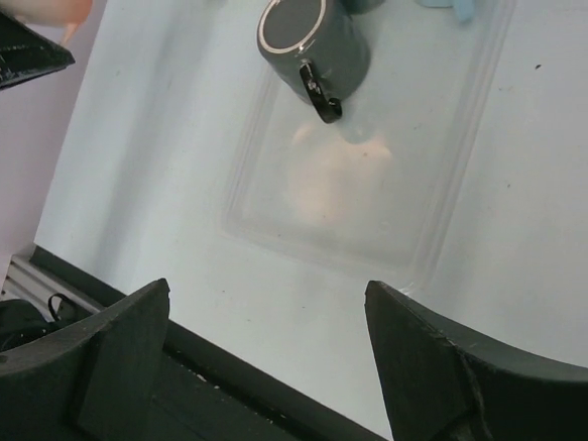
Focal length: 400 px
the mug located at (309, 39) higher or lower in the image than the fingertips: higher
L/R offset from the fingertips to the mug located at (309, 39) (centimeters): right 3.6
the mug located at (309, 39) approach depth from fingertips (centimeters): 27.9
